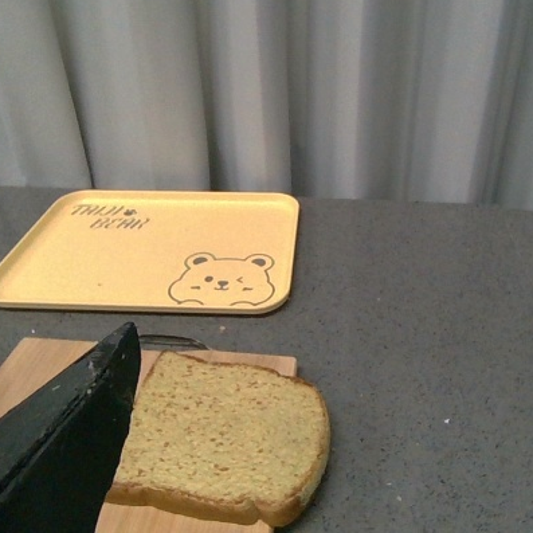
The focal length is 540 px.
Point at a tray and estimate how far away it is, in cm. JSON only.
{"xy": [177, 251], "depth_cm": 60.7}
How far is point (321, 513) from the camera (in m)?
0.35
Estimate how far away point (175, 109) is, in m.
0.67
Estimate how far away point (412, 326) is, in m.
0.50
